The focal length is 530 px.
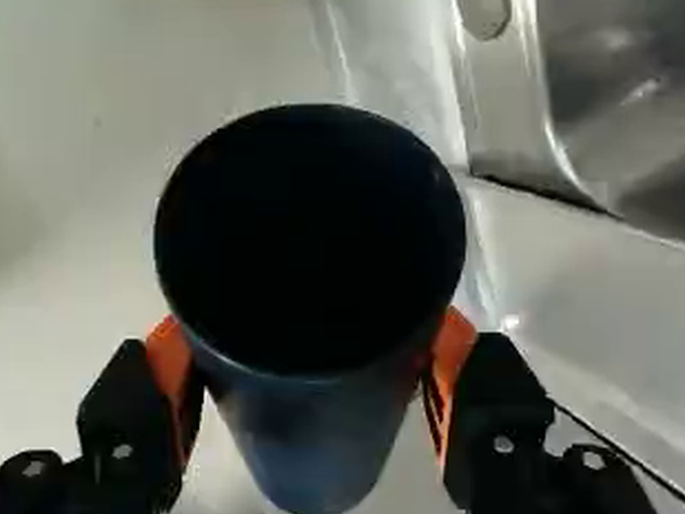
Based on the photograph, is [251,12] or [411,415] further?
[411,415]

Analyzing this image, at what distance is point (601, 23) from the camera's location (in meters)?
0.400

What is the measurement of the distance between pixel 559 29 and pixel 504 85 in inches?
2.46

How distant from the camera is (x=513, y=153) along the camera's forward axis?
0.475 meters

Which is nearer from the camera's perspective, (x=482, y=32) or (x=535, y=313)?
(x=482, y=32)

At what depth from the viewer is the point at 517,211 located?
1.659ft

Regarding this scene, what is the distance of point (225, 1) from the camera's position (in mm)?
427

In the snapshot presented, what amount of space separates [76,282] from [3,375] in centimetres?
10.2

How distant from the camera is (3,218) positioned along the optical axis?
0.407m

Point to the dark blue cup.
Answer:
(311, 441)

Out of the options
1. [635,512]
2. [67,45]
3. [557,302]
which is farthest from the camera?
[557,302]

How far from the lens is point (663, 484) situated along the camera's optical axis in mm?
460

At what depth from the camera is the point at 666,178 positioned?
399 mm

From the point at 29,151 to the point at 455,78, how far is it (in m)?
0.372

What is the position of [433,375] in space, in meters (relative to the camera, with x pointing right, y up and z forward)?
(0.026, -0.034, 0.158)

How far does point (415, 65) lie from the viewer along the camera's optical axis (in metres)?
0.494

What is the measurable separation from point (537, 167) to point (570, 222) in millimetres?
53

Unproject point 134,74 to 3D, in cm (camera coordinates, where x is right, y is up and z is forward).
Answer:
(-17.0, 14.9, 41.5)
